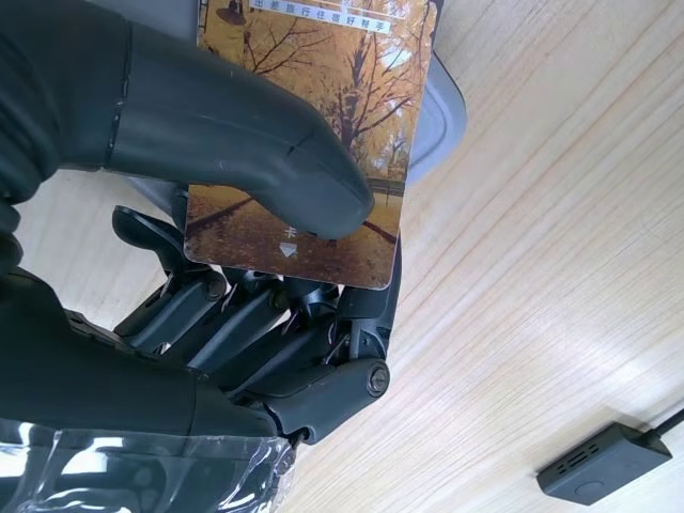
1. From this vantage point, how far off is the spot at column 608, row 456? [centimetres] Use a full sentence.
The distance from the camera to the spot at column 608, row 456 is 22.5 centimetres.
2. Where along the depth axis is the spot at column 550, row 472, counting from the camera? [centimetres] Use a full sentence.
Measured from the camera, the spot at column 550, row 472 is 23.9 centimetres away.
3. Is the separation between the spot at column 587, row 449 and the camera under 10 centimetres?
Nope
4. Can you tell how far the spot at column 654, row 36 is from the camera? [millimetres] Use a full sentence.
The range from the camera to the spot at column 654, row 36 is 124 millimetres.
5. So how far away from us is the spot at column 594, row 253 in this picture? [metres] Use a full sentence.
In camera coordinates, the spot at column 594, row 253 has a depth of 0.163 metres.
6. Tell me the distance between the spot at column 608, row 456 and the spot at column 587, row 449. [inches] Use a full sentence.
In the real scene, the spot at column 608, row 456 and the spot at column 587, row 449 are separated by 0.4 inches, point to point.
